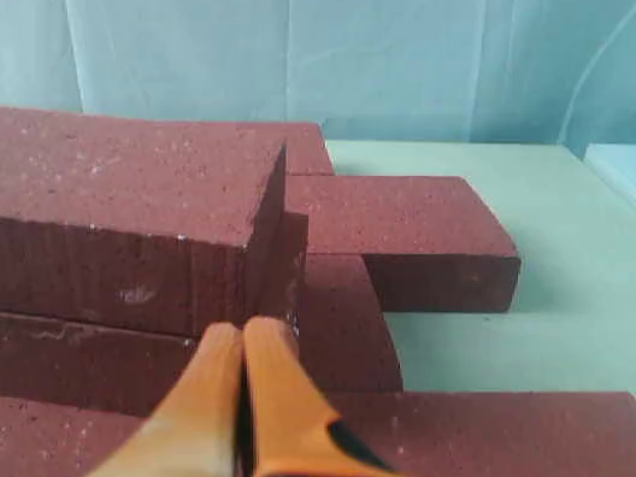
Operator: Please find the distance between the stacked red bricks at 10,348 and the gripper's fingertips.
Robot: Measured at the fingertips, my distance to the stacked red bricks at 10,348 is 19.1 centimetres.
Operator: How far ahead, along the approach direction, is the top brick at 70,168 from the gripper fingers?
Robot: Depth-wise, along the approach, the top brick at 70,168 lies in front of the fingers by 16.6 centimetres.
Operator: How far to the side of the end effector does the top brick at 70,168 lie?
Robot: I need to move sideways to line up with the top brick at 70,168, and the move is 8.1 centimetres to the left.
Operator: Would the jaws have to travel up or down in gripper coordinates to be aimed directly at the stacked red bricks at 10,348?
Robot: In the gripper frame, pointing straight at the stacked red bricks at 10,348 requires the gripper to move down.
